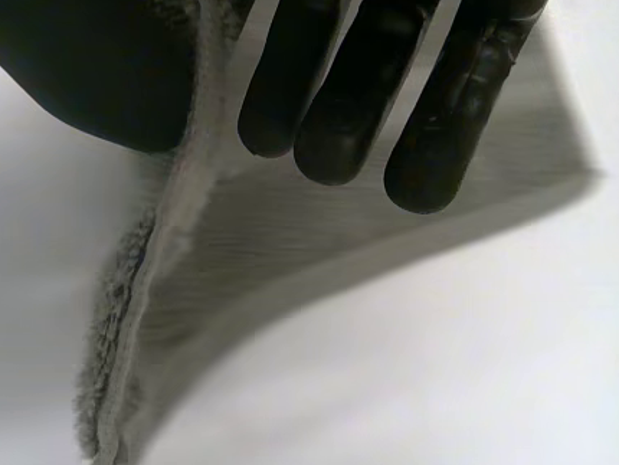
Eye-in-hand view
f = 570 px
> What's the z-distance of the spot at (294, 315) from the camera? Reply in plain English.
From the lens, the spot at (294, 315) is about 28.4 cm away.
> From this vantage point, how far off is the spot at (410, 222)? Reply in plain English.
Seen from the camera, the spot at (410, 222) lies at a depth of 31.0 cm.
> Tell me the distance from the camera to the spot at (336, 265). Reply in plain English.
Along the camera's viewing axis, the spot at (336, 265) is 29.2 cm out.
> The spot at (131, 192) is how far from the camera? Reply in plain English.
The photo places the spot at (131, 192) at a depth of 25.3 cm.
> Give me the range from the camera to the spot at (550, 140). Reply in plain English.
The camera sees the spot at (550, 140) at a depth of 37.3 cm.
